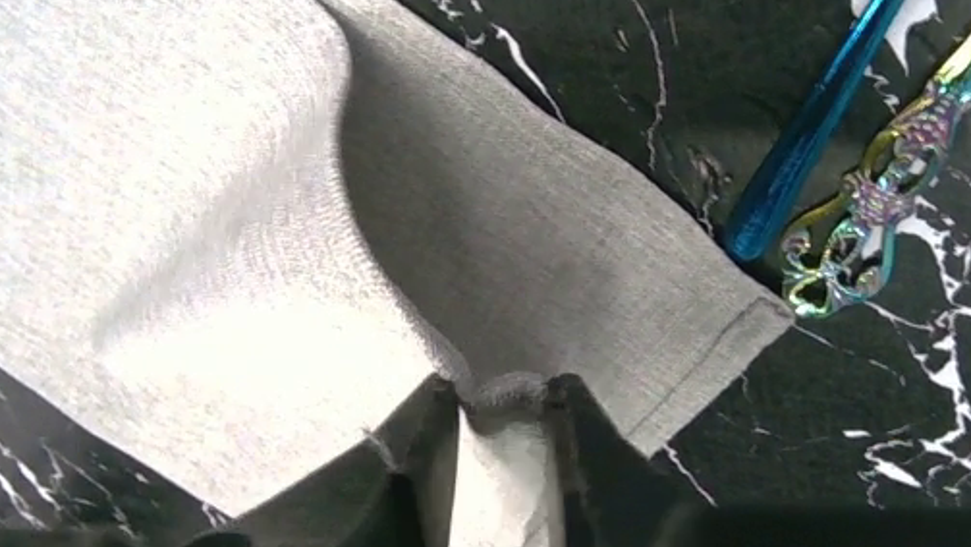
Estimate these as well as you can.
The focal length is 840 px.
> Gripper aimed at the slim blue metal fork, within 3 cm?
No.
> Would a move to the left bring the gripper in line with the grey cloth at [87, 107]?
Yes.
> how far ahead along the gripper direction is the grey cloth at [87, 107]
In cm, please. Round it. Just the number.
14
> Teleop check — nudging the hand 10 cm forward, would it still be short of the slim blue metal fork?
No.
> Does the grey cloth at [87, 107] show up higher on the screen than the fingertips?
Yes.
